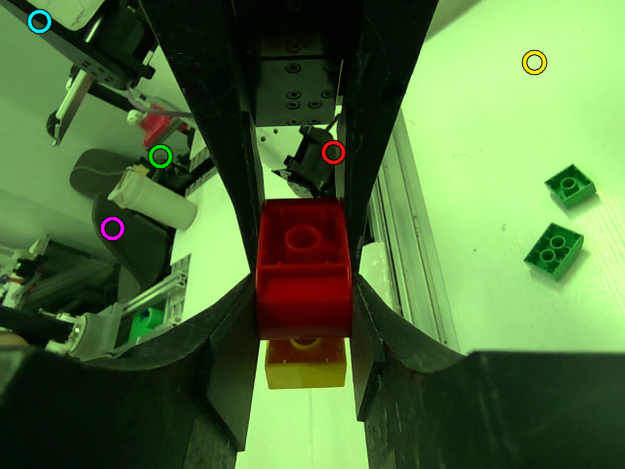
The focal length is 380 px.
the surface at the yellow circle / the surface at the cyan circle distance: 54.9 centimetres
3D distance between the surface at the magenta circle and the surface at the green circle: 86.7 centimetres
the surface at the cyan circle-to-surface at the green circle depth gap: 235.0 centimetres
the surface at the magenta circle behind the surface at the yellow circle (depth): 148.9 centimetres
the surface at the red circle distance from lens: 52.1 centimetres
